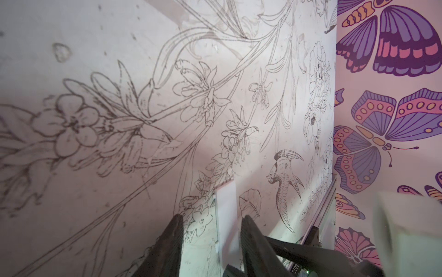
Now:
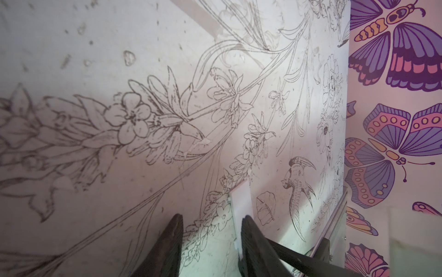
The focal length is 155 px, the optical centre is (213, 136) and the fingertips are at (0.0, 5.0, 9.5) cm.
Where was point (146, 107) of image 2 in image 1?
[92, 110]
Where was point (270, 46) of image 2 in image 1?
[248, 33]
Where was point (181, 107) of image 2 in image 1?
[139, 107]
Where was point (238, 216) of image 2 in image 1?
[222, 218]
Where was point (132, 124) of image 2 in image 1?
[73, 132]
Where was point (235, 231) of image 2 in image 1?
[217, 233]
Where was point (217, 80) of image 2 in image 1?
[185, 74]
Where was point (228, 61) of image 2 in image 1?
[198, 52]
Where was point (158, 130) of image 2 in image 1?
[110, 136]
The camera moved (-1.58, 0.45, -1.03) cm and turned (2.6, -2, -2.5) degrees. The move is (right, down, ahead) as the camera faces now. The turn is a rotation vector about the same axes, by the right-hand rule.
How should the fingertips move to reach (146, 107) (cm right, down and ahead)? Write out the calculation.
Same point in image 1: (92, 110)
Lens distortion: small
Without the rotation = (92, 110) rotated by (-2.6, 2, 2.5) degrees = (102, 113)
Disparity in x = 102 − 146 = -44 px
Pixels from centre = 102 − 213 = -111 px
Depth = (focal length × move right − pixels from centre × move ahead) / disparity = (155 × (-1.58) − (-111) × (-1.03)) / (-44) = (-244.9 − 114.33) / (-44) = -359.23 / (-44) = 8.2 cm
Right of the camera = (x − centre x) × depth / focal length = (146 − 213) × 8.2 / 155 = -3.5 cm
Down from the camera = (y − centre y) × depth / focal length = (107 − 136) × 8.2 / 155 = -1.5 cm
Offset = (right, down, depth) − fingertips = (-3.5, -1.5, 8.2) − (0.0, 5.0, 9.5) = (-3.5, -6.5, -1.3) cm
Between the fingers? no
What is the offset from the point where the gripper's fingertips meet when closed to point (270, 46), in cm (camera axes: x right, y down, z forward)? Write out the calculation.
Same point in image 1: (248, 33)
Lens distortion: small
Without the rotation = (248, 33) rotated by (-2.6, 2, 2.5) degrees = (257, 44)
Disparity in x = 257 − 270 = -13 px
Pixels from centre = 257 − 213 = 44 px
Depth = (focal length × move right − pixels from centre × move ahead) / disparity = (155 × (-1.58) − 44 × (-1.03)) / (-13) = (-244.9 − (-45.32)) / (-13) = -199.58 / (-13) = 15.4 cm
Right of the camera ≈ 5.7 cm
Down from the camera ≈ -8.4 cm
Offset = (right, down, depth) − fingertips = (5.7, -8.4, 15.4) − (0.0, 5.0, 9.5) = (5.7, -13.4, 5.9) cm
Between the fingers? no
